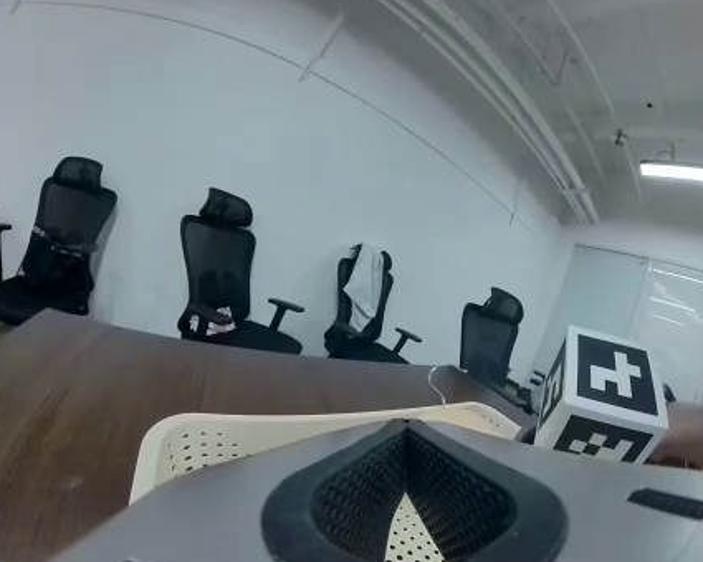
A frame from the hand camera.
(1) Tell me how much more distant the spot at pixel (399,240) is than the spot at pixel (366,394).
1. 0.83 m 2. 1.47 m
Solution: 2.
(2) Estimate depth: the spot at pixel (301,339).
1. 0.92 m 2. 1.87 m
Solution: 2.
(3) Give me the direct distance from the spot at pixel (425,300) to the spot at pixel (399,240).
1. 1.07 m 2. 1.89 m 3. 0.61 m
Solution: 3.
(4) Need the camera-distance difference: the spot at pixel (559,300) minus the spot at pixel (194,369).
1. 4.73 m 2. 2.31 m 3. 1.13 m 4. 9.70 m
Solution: 2.
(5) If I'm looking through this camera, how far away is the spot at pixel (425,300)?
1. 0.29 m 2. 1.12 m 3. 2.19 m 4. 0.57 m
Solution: 3.
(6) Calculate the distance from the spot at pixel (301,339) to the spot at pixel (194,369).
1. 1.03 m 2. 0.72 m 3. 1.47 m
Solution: 3.
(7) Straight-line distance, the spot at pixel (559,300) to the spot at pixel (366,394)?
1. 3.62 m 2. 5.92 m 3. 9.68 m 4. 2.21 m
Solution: 1.
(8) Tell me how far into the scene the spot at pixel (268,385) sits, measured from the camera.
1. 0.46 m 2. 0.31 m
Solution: 1.
